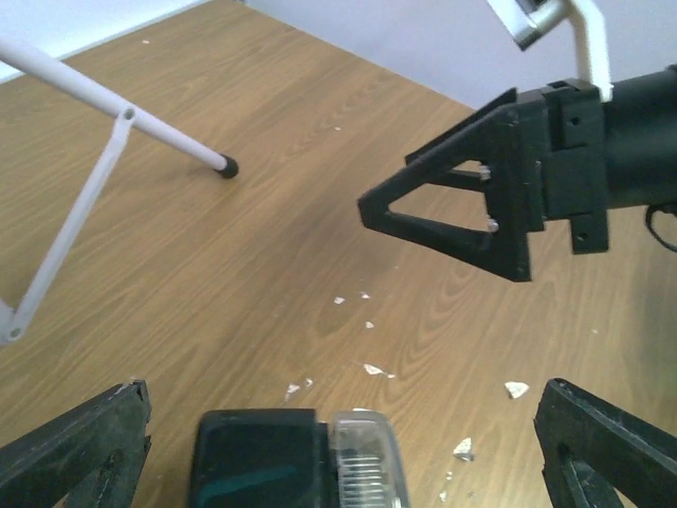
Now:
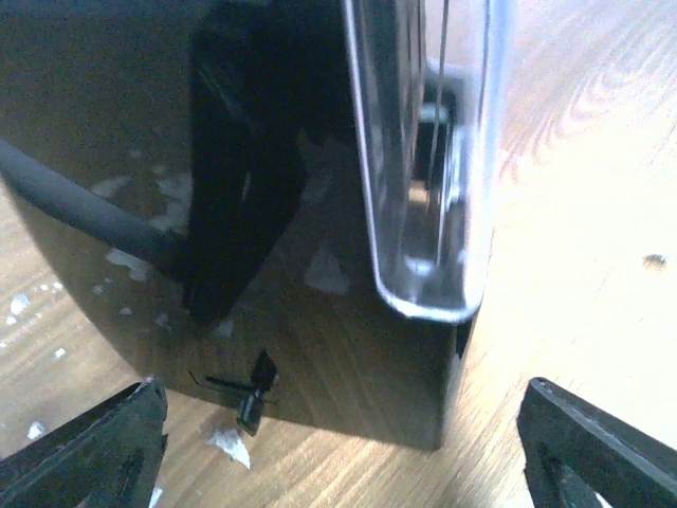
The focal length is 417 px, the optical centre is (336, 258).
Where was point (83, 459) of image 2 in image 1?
on the gripper
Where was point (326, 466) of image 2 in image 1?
out of view
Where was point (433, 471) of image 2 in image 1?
out of view
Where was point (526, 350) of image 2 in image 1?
out of view
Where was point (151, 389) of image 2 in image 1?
on the gripper
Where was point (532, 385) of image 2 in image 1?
on the gripper
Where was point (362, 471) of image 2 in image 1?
out of view
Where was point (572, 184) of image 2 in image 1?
[421, 396]
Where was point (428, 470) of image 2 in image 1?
out of view
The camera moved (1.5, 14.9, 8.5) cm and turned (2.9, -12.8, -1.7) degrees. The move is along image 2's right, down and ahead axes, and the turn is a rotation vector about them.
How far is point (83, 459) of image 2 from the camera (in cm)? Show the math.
In image 1: it moves with the camera, so can't triangulate
Depth by eye ≈ 6.7 cm
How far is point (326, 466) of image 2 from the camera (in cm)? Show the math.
In image 1: out of view, so can't triangulate
Depth by eye ≈ 11.4 cm
